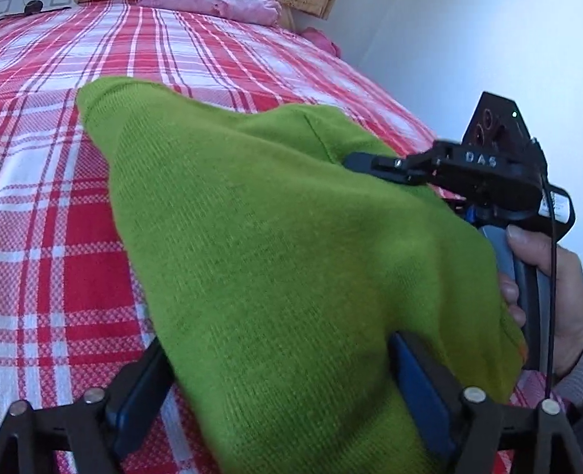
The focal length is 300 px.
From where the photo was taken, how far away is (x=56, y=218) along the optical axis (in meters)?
0.124

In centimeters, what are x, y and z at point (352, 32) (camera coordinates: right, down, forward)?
(41.4, -136.6, 162.0)

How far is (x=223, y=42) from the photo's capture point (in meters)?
0.491

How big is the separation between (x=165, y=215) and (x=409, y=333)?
94 mm

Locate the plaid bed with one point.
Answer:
(23,212)

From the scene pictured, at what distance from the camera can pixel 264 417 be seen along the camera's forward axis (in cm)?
6.8

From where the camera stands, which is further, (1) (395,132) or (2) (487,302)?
(1) (395,132)

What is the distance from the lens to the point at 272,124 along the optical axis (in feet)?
0.629

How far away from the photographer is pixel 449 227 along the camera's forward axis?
0.148m

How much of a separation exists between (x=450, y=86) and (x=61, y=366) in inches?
70.66

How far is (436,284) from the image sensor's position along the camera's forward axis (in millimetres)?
113

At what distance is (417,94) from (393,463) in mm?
1873

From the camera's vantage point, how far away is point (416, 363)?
0.082 metres

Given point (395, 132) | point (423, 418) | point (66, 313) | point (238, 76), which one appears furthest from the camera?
point (395, 132)

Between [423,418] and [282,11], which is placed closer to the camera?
[423,418]

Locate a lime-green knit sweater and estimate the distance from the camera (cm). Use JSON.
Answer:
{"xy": [292, 261], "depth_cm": 8.9}

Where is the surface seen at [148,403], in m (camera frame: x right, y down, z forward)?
(-0.043, 0.050, 0.073)

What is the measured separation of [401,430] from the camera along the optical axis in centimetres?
7.4

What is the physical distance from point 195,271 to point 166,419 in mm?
59
